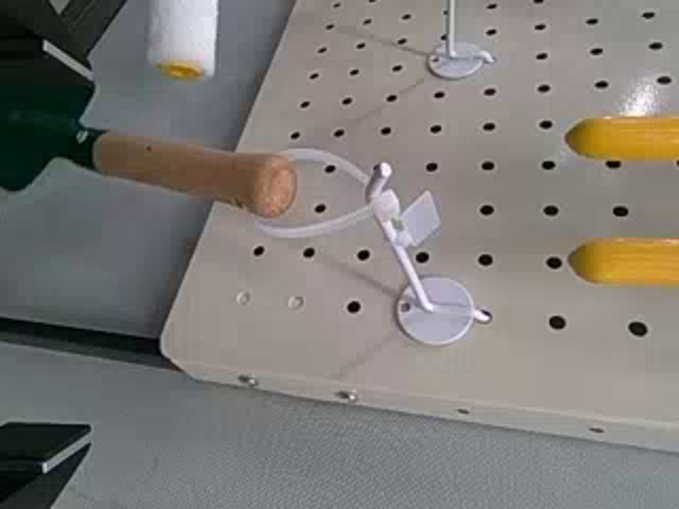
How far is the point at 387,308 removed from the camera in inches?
8.38

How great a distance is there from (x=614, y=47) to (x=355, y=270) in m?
0.202

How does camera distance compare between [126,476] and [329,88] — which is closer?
[126,476]

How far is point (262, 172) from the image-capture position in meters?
0.135

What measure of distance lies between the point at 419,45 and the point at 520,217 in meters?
0.155

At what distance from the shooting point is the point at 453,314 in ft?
0.661

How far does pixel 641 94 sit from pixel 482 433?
19.5cm

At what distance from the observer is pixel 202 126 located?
36.5cm

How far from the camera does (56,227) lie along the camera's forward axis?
0.340 metres

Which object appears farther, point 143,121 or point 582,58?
point 143,121

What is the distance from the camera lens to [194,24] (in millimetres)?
270

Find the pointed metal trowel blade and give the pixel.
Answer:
(7, 124)

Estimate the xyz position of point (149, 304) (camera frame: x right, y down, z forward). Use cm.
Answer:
(-11.9, 3.1, 28.1)

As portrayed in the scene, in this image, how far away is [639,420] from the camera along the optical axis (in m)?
0.170

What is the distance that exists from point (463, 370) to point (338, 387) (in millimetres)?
54

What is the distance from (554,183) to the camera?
0.230 metres

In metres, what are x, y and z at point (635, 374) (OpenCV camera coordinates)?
(0.111, 0.045, 0.177)

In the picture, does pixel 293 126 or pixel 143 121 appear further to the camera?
pixel 143 121
